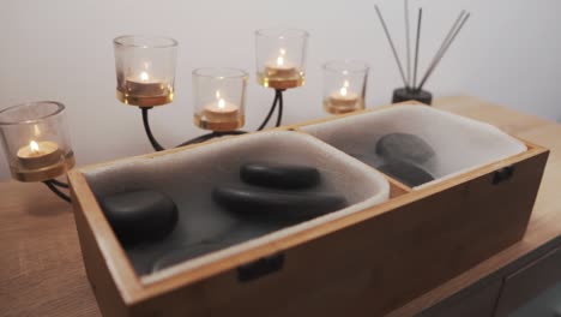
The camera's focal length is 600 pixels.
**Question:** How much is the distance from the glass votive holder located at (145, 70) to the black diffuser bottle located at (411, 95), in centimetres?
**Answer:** 35.5 centimetres

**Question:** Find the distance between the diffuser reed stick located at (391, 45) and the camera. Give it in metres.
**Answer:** 0.812 metres

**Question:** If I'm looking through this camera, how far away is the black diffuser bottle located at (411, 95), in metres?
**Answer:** 0.751 metres

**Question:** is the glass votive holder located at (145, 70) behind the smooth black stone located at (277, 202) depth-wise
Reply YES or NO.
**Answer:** YES

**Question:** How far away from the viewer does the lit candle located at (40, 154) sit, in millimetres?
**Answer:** 505 millimetres

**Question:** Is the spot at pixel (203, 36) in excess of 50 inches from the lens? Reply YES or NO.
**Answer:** NO

